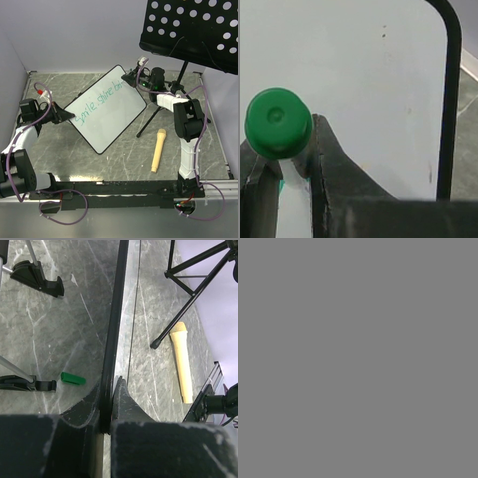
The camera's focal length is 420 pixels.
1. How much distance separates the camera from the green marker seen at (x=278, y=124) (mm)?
It's about 94 millimeters away.
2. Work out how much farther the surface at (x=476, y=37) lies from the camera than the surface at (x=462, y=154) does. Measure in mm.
Looks like 66 millimeters.
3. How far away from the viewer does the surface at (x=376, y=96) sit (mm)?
185 millimeters.
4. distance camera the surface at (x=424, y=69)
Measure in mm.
Roughly 184 millimeters from the viewpoint.
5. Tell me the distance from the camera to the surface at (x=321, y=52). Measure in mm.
About 185 millimeters from the camera.
